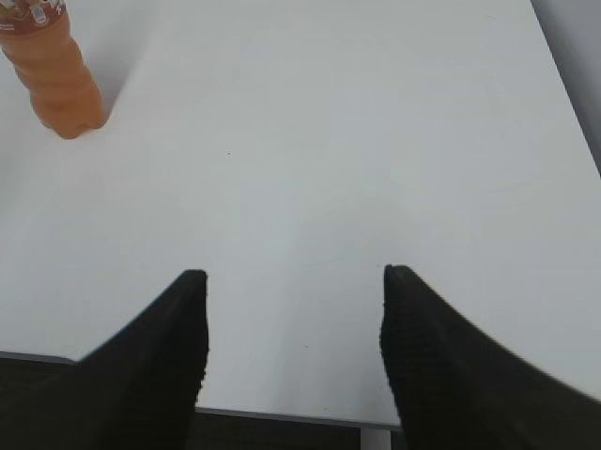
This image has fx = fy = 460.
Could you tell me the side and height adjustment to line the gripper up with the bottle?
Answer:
203 mm left, 38 mm up
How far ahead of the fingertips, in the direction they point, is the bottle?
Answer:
302 mm
